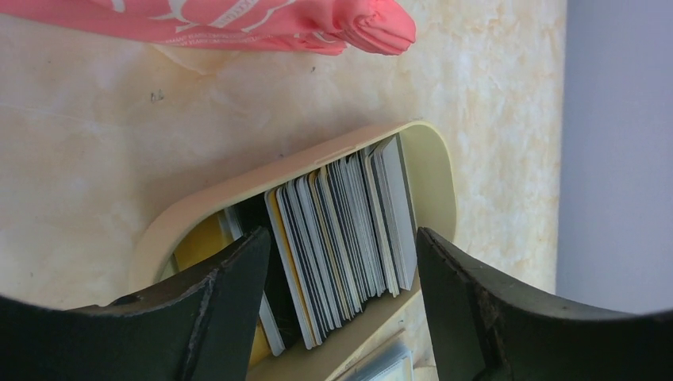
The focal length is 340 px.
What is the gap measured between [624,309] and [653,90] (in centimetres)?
34.0

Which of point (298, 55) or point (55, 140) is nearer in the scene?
point (55, 140)

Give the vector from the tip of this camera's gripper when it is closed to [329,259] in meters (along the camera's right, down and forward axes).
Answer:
(-0.006, 0.016, 0.025)

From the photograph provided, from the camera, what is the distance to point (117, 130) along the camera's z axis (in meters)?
0.14

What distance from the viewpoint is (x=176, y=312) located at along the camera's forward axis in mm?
68

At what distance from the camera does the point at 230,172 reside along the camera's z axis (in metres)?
0.17

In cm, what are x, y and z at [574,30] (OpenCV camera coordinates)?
(37.3, -25.7, 54.5)

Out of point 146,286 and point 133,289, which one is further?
point 133,289

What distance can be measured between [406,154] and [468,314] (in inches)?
6.20

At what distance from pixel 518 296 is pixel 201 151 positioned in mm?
139

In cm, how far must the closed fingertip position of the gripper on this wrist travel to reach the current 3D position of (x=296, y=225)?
2.4

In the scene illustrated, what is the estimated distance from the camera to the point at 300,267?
16.4 centimetres

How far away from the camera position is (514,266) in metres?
0.42

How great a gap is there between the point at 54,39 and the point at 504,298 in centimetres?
16.5

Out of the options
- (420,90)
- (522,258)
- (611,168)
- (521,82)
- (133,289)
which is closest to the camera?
(133,289)

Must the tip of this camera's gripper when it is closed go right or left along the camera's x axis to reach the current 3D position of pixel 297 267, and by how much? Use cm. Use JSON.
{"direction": "left", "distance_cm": 2.1}

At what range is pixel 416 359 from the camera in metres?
0.29

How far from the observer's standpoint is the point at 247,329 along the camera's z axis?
0.12 m

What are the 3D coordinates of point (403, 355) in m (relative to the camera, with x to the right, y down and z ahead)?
(0.045, 0.120, 0.249)

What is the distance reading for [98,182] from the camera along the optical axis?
5.23 inches

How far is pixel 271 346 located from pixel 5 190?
125 millimetres

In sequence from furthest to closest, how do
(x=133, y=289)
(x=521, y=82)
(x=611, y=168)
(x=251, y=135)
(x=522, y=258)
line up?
1. (x=611, y=168)
2. (x=522, y=258)
3. (x=521, y=82)
4. (x=251, y=135)
5. (x=133, y=289)

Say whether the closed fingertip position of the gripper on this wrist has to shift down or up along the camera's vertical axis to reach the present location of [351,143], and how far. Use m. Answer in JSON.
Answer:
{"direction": "up", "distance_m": 0.042}

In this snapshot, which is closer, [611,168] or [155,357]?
[155,357]

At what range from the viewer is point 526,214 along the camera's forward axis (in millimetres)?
436

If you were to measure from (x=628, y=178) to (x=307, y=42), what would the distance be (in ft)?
1.90

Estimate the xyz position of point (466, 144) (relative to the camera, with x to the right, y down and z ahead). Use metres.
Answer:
(0.116, -0.043, 0.320)
